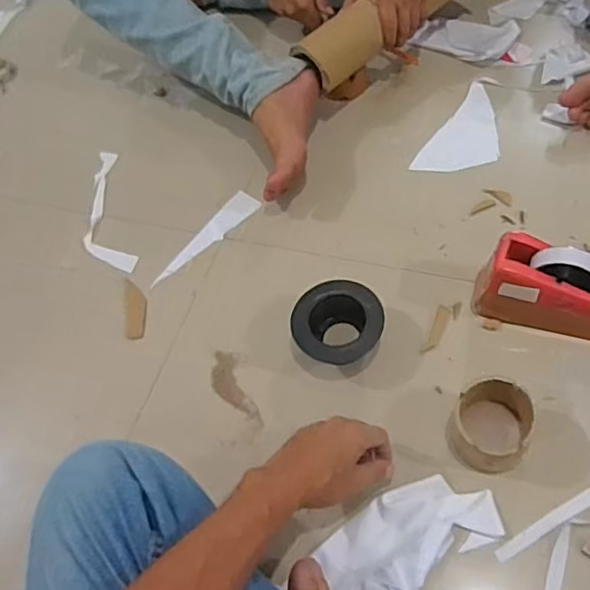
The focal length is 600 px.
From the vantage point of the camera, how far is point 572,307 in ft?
2.159

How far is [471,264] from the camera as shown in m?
0.775

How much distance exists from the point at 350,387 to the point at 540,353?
0.763 ft

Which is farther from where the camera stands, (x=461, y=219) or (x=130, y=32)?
(x=130, y=32)

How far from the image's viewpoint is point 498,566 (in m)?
0.597

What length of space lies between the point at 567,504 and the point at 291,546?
289mm

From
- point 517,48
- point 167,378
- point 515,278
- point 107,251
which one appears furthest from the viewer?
point 517,48

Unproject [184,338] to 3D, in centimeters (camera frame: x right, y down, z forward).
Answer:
(-13.3, 5.2, 79.9)

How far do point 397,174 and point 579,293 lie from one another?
0.338 meters

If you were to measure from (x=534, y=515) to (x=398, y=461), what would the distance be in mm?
151

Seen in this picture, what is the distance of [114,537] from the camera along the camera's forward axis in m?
0.513

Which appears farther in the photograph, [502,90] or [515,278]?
[502,90]

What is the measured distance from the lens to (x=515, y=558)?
1.959ft

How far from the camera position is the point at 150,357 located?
79.8 centimetres

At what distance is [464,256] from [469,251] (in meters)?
0.011

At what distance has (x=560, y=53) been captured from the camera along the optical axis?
961mm

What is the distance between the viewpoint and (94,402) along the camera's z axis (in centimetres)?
79.3

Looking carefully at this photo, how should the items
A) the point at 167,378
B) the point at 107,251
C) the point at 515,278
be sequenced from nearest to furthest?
the point at 515,278, the point at 167,378, the point at 107,251

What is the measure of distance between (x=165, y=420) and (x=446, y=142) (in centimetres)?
56.1

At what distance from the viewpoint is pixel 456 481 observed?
64.3cm

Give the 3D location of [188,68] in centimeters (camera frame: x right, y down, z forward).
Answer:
(-15.7, -35.2, 93.2)

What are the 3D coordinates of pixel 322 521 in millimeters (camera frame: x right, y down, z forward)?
(35, 234, 646)

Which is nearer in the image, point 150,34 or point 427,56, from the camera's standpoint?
point 150,34
